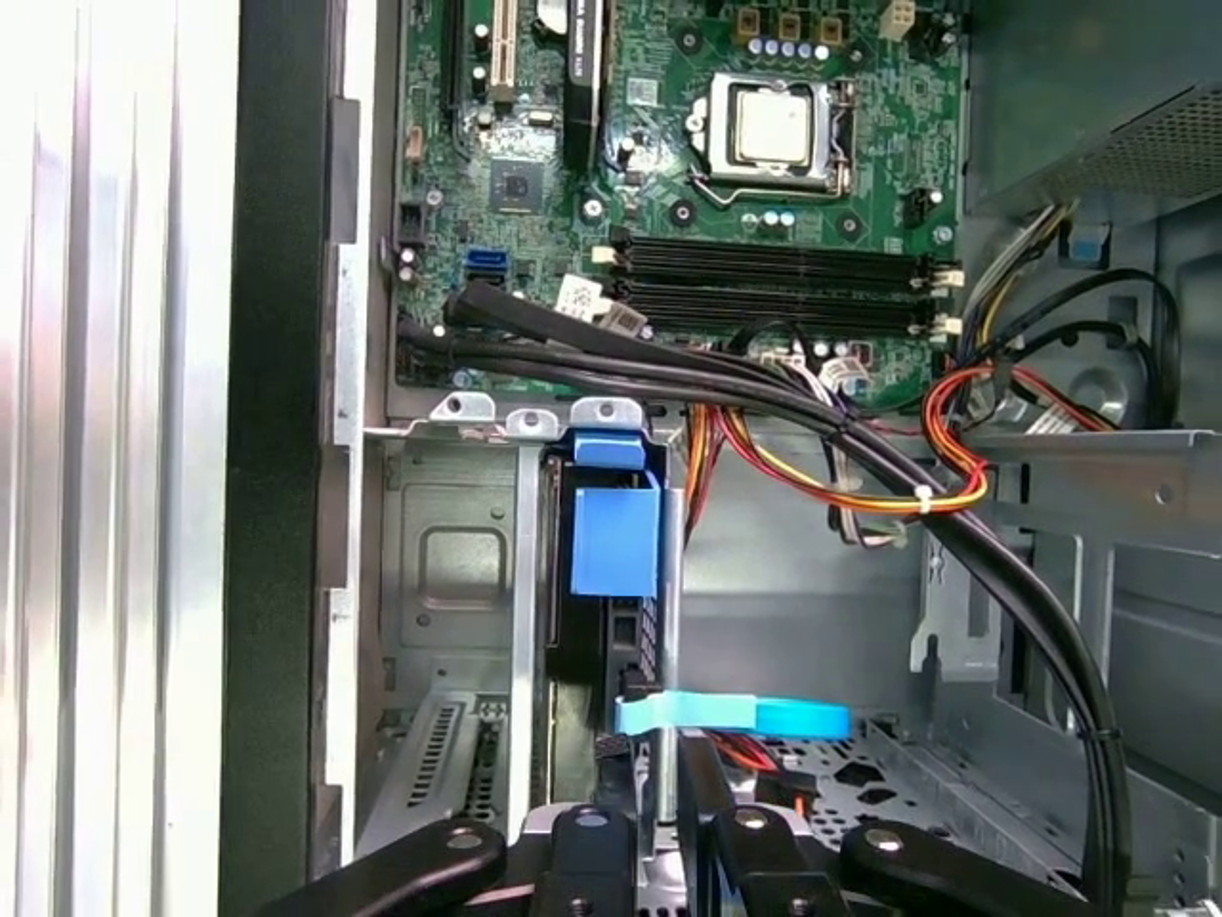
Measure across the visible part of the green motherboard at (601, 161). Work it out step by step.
Real size ≈ 24.7 cm
Edges: (398, 161), (959, 161)
Size in pixels = 959 − 398 = 561 px
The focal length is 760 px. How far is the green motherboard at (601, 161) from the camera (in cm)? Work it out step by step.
Depth = focal length × real size ÷ size in pixels = 760 × 24.7 ÷ 561 = 33.5 cm
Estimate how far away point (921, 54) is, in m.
0.334
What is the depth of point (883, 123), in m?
0.333
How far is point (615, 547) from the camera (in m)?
0.182
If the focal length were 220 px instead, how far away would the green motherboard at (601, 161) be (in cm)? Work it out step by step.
Depth = focal length × real size ÷ size in pixels = 220 × 24.7 ÷ 561 = 9.7 cm
